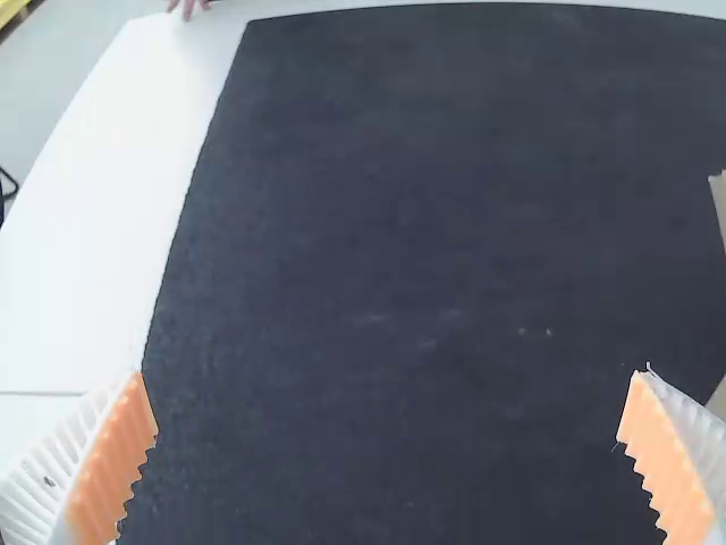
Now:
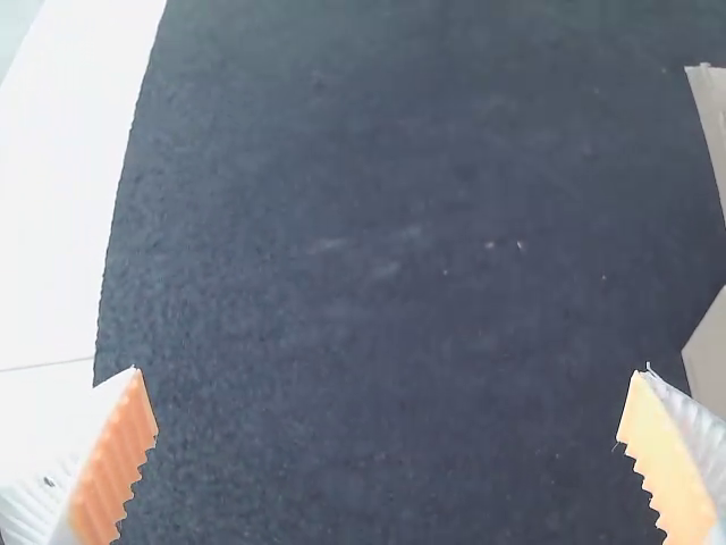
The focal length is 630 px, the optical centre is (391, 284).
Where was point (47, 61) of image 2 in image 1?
[102, 117]
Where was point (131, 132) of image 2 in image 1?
[186, 196]
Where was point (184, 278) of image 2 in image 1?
[231, 334]
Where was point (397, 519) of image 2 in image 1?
out of view
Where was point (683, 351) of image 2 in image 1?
hidden
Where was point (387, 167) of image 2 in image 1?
[426, 257]
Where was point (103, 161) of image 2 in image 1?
[157, 220]
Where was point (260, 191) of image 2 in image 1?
[308, 266]
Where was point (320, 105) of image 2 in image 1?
[368, 196]
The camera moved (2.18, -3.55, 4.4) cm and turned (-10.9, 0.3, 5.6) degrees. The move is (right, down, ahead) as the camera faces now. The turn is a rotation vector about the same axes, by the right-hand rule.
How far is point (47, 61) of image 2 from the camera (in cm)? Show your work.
In image 1: (102, 117)
Lens distortion: too large to triangulate
Depth: about 64.3 cm
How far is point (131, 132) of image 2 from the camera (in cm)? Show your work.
In image 1: (186, 196)
Lens distortion: too large to triangulate
Depth: about 51.9 cm
